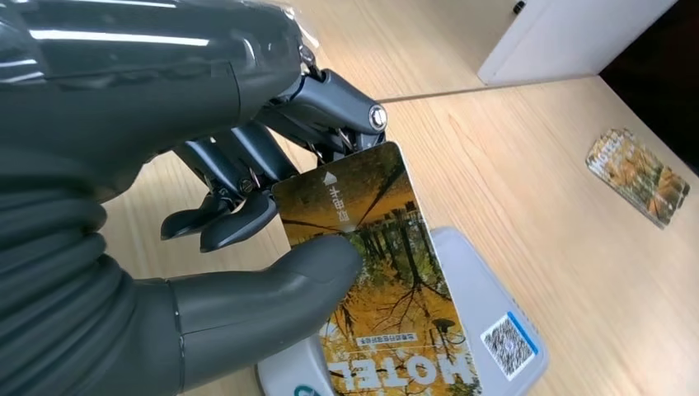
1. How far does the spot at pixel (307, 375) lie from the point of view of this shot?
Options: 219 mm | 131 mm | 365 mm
131 mm
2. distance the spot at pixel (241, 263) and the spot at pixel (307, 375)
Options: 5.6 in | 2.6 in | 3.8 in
2.6 in
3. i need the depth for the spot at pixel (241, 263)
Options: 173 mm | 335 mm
173 mm
